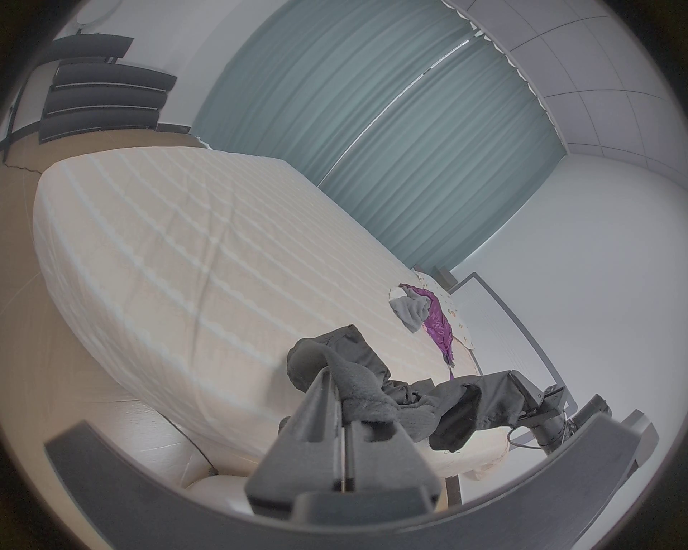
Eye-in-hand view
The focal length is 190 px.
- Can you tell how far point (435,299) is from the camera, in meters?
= 0.859
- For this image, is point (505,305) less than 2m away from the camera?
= Yep.
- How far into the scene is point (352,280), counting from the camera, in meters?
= 0.649
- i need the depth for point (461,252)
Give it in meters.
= 1.859
